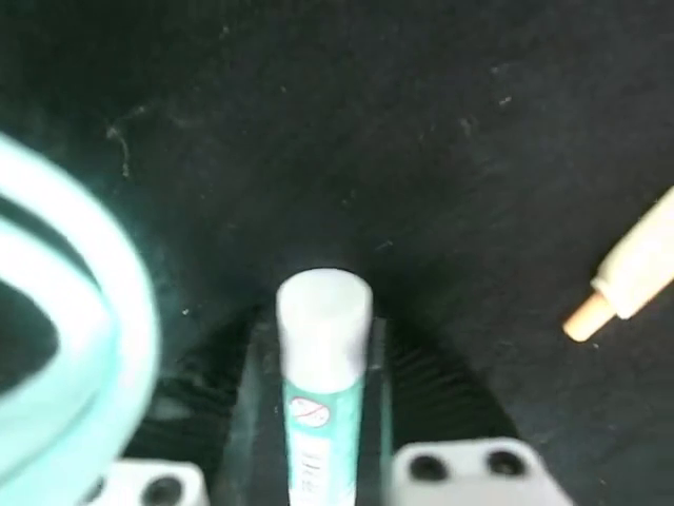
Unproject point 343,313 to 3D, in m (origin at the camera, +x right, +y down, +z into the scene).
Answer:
(0.003, 0.016, 0.114)

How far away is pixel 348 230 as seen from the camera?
0.118m

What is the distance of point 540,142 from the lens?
104mm

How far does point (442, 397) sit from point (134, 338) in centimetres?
9.1

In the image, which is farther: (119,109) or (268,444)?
(268,444)

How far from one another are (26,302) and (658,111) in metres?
0.162

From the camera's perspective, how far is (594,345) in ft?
0.423

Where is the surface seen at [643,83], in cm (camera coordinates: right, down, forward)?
(6.3, -3.3, 9.7)

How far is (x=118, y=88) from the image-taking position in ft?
0.351

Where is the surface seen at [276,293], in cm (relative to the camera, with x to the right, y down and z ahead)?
(-1.5, 1.3, 13.0)

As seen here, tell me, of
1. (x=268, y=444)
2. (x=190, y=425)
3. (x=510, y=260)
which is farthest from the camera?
(x=268, y=444)

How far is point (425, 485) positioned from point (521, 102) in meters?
0.076

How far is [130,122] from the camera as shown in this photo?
111 millimetres

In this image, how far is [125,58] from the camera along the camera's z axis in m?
0.104

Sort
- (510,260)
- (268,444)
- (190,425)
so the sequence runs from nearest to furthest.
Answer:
1. (190,425)
2. (510,260)
3. (268,444)

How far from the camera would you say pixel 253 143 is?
0.109m

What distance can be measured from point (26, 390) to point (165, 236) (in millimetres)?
76

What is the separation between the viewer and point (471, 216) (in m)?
0.113

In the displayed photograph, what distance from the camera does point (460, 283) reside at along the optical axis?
0.404 feet

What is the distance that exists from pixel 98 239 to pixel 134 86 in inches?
1.66

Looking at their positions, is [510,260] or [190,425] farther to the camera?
[510,260]

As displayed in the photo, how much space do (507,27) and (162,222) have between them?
3.54 inches

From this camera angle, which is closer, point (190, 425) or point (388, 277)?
point (190, 425)
